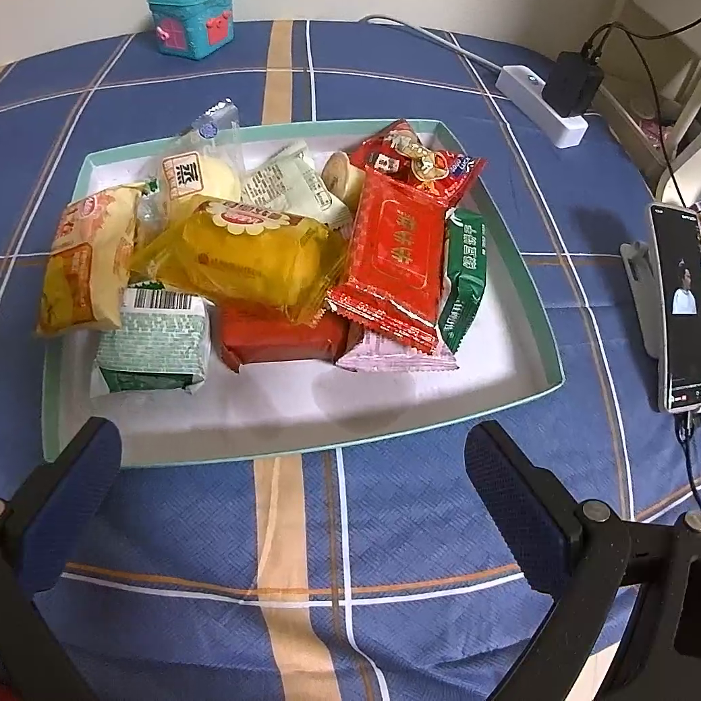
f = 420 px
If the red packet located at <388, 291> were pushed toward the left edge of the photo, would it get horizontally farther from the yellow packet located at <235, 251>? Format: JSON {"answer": "no"}
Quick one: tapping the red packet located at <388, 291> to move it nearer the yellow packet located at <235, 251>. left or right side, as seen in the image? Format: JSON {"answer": "right"}
